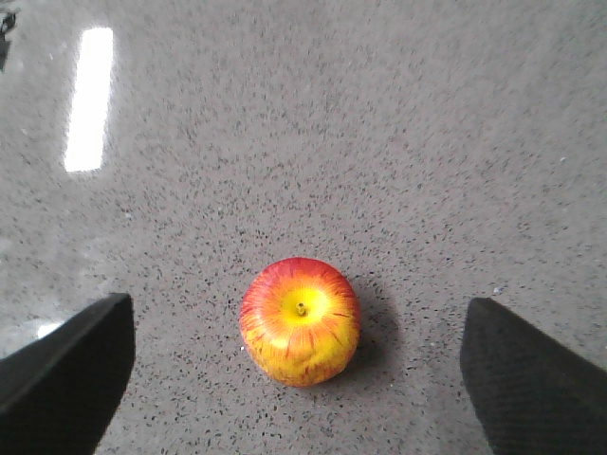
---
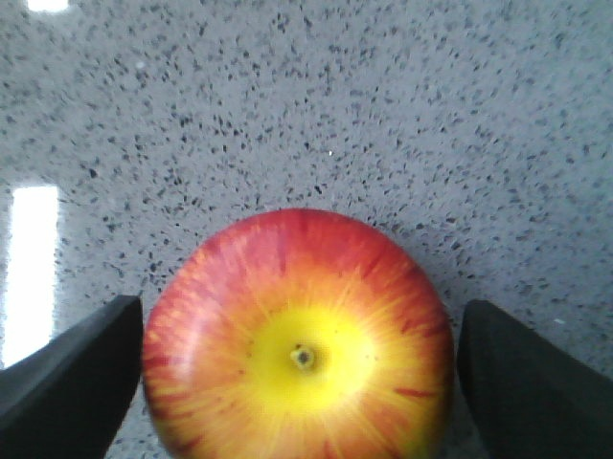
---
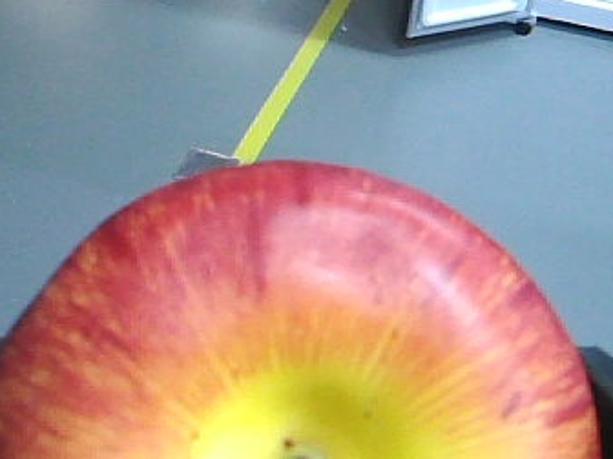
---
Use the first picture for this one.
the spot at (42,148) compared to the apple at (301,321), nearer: The apple at (301,321).
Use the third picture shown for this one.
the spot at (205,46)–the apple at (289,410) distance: 90.9 inches.
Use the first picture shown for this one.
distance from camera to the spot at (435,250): 13.7 inches.
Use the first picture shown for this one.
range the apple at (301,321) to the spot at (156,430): 4.8 inches.
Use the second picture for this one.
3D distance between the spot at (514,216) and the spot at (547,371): 3.7 inches.
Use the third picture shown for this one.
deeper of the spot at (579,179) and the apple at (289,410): The spot at (579,179).
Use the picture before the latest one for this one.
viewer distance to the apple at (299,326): 3.8 inches.
